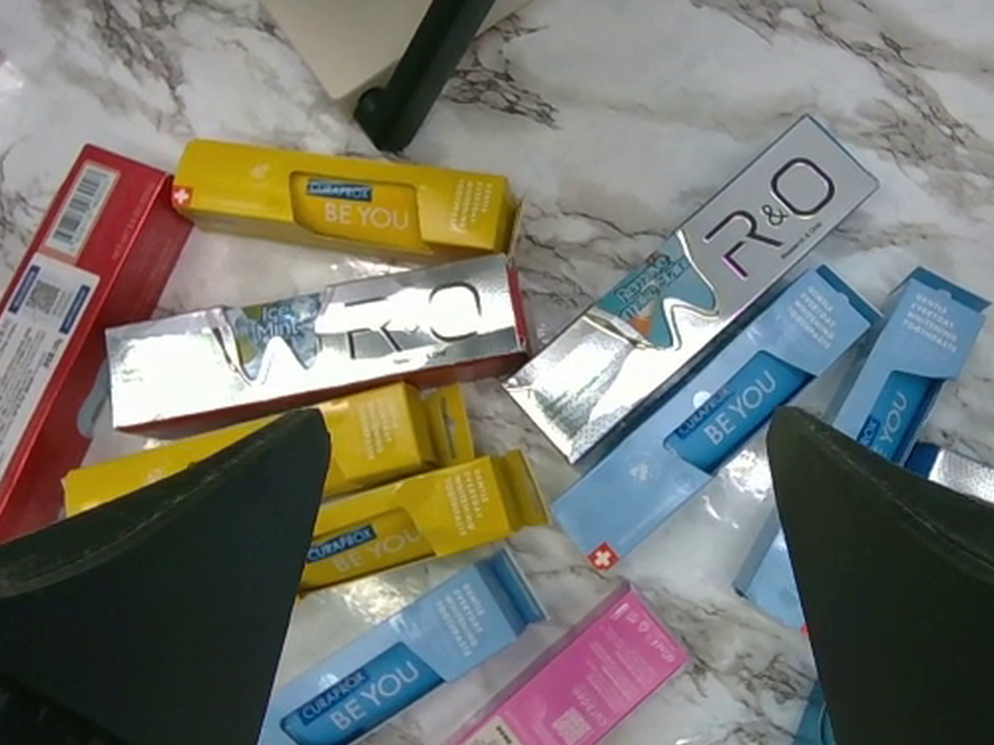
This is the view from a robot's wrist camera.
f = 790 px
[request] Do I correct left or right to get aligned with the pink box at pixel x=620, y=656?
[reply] My answer: right.
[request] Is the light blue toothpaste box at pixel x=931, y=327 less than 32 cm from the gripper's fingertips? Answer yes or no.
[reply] Yes
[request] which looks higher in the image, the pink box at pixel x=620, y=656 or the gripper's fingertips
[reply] In the image, the gripper's fingertips appear higher than the pink box at pixel x=620, y=656.
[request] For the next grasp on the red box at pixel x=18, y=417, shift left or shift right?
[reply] My answer: left.
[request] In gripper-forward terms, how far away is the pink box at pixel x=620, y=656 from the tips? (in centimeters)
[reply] Around 2.1 cm forward.
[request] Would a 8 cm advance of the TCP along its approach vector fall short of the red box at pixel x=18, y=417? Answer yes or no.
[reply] Yes
